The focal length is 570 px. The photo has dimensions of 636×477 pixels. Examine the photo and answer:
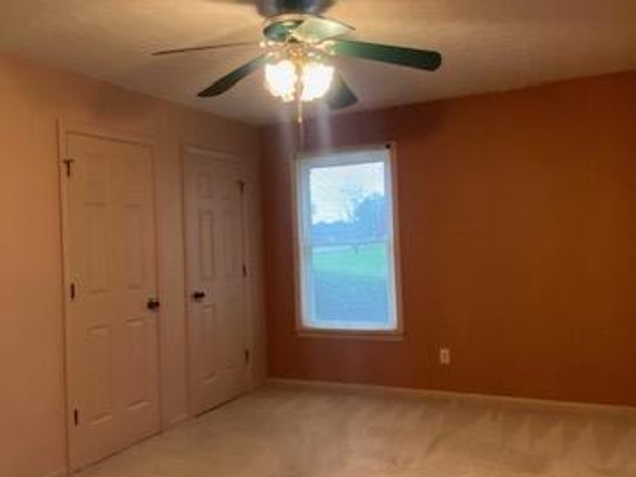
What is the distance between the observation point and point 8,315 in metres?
3.18

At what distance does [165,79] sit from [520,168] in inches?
103

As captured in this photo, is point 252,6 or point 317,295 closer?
point 252,6

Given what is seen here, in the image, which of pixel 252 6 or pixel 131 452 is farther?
pixel 131 452

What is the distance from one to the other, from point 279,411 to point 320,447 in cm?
85

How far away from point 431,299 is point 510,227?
0.84 m

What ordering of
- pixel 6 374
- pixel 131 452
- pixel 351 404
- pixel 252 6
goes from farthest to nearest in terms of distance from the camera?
pixel 351 404 → pixel 131 452 → pixel 6 374 → pixel 252 6

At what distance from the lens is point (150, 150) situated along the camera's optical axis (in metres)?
4.09

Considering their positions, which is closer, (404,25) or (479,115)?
(404,25)

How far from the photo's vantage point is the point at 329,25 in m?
2.43

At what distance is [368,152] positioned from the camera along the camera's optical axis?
190 inches

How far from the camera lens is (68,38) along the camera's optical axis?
300 cm

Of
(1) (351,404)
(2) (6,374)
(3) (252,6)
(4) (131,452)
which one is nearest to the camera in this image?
(3) (252,6)

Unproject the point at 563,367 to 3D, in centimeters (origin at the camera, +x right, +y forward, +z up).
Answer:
(179, 410, -93)

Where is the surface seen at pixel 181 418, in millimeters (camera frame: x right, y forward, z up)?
(-998, 4273, -1321)

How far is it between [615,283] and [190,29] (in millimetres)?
3241

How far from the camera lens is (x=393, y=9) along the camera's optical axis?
2.68 meters

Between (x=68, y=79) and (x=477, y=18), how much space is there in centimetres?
242

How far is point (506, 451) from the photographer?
11.2 ft

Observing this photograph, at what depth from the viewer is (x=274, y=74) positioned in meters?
2.45

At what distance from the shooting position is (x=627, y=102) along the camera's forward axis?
3875 millimetres

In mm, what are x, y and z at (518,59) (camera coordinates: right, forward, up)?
(1268, 3530, 1128)

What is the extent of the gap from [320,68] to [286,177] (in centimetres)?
267
